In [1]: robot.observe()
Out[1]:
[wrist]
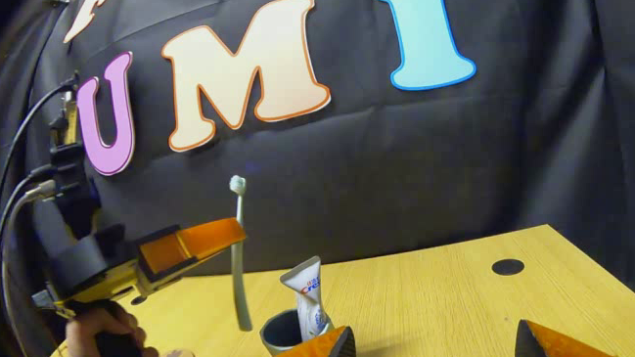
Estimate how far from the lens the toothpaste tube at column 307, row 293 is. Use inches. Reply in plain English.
Roughly 11.5 inches.
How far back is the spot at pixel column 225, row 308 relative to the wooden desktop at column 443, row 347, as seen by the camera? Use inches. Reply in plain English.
About 9.7 inches further away.
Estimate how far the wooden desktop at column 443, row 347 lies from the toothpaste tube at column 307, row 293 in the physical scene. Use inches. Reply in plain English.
The distance is about 7.0 inches.
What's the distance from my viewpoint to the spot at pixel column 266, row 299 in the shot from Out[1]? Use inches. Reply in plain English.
Around 21.5 inches.
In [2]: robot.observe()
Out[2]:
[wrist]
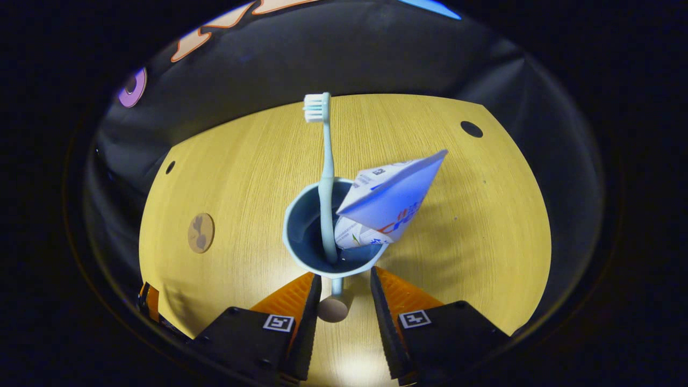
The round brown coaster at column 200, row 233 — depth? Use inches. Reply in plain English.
About 8.9 inches from the camera.
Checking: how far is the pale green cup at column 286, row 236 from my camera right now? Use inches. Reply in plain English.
Depth: 4.3 inches.
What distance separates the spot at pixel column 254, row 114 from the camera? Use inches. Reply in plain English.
14.1 inches or so.
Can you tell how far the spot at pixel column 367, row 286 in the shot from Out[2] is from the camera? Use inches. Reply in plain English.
Roughly 7.1 inches.
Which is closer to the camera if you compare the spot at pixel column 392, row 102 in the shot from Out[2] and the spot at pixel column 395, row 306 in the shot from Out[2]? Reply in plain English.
The spot at pixel column 395, row 306 in the shot from Out[2], I think.
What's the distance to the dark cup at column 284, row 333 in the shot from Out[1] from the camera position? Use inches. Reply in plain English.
Close to 12.3 inches.
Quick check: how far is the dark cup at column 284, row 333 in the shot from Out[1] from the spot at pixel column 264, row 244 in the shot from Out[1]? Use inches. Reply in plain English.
Best guess: 14.4 inches.
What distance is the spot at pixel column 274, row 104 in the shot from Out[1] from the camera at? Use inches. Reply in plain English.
Depth: 24.0 inches.
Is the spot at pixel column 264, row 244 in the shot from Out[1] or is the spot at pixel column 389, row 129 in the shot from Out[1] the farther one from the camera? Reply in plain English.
I think the spot at pixel column 264, row 244 in the shot from Out[1].
